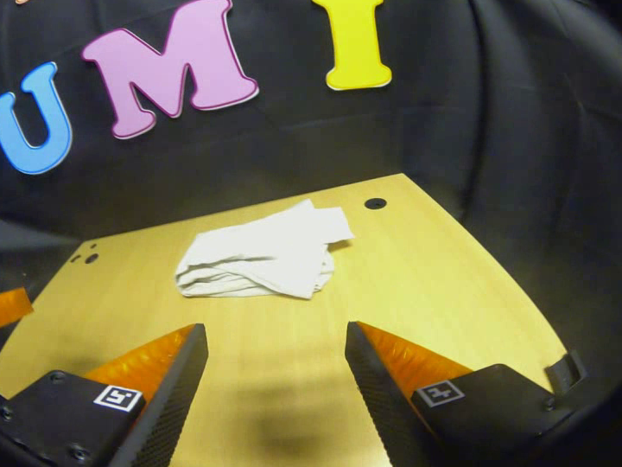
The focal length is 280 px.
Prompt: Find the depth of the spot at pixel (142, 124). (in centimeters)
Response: 51.6

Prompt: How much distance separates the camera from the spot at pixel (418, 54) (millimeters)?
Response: 534

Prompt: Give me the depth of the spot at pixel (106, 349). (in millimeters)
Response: 367

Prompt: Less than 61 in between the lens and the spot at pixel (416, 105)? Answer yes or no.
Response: yes

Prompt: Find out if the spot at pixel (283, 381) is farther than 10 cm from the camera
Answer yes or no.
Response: yes

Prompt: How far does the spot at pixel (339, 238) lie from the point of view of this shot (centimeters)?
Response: 54.6

